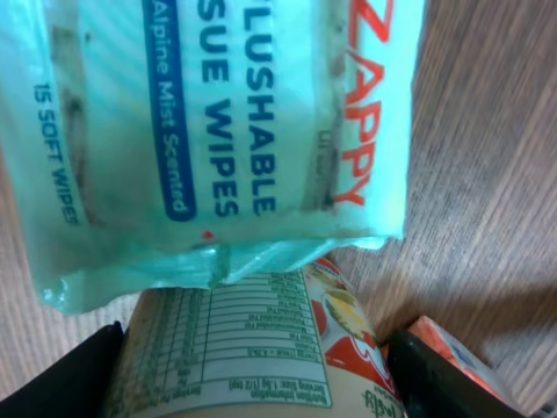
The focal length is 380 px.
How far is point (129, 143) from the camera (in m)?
0.058
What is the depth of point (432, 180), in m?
0.098
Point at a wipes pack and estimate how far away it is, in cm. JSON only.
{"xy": [203, 116], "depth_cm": 5.6}
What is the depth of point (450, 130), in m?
0.092
